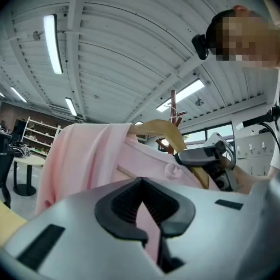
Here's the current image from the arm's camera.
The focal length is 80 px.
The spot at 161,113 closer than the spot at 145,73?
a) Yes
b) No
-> b
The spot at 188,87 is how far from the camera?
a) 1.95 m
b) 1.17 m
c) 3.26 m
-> b
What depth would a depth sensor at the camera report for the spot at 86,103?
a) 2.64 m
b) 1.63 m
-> a
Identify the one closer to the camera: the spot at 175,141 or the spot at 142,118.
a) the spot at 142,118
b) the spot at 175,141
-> b
